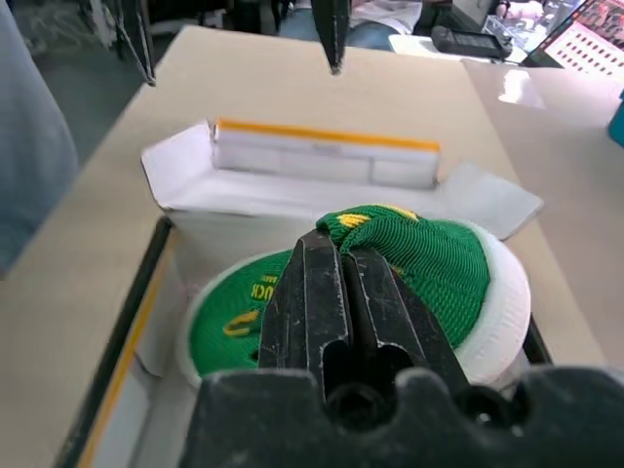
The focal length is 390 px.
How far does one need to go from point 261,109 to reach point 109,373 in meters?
0.33

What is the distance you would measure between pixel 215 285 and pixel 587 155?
1.383ft

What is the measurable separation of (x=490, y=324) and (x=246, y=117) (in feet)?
1.16

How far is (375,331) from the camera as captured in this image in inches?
2.41

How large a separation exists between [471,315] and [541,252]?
0.767 feet

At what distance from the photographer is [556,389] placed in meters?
0.05

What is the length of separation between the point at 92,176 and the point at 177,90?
163 millimetres

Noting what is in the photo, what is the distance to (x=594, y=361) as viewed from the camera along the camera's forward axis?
0.23m

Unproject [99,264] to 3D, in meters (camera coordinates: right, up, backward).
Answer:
(-0.134, -0.020, -0.247)

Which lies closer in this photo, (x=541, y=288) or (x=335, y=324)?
(x=335, y=324)

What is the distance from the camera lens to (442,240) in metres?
0.11

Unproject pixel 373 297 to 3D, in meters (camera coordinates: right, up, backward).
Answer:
(0.012, -0.011, -0.068)

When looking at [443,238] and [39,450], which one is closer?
[443,238]

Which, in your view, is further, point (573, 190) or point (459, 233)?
point (573, 190)

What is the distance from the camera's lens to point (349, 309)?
6.5 cm

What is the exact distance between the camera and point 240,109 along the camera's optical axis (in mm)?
409

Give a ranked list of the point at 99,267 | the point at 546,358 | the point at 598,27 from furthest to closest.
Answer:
the point at 598,27 > the point at 99,267 > the point at 546,358

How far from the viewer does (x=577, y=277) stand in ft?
0.90

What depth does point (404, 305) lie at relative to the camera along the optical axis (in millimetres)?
68

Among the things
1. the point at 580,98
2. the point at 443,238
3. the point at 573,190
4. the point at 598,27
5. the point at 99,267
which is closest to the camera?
the point at 443,238

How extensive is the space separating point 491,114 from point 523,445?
48.3 centimetres

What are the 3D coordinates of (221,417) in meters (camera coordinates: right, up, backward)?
(-0.010, -0.022, -0.045)

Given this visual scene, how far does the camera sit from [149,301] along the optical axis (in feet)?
0.56
